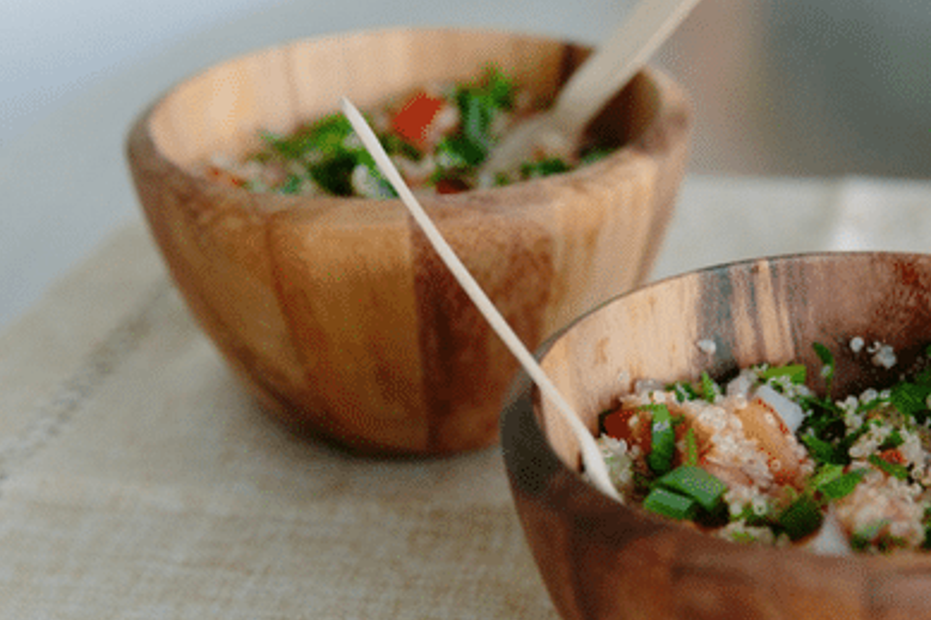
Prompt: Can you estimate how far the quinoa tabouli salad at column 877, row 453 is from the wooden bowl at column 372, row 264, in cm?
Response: ~14.6 cm

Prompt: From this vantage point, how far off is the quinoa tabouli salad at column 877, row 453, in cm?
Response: ~45.7 cm

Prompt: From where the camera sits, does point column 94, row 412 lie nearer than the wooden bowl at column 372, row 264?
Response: no

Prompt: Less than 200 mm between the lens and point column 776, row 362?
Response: no

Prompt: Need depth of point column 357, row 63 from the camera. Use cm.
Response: ~65.1 cm

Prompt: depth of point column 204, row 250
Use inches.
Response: ~20.9 in

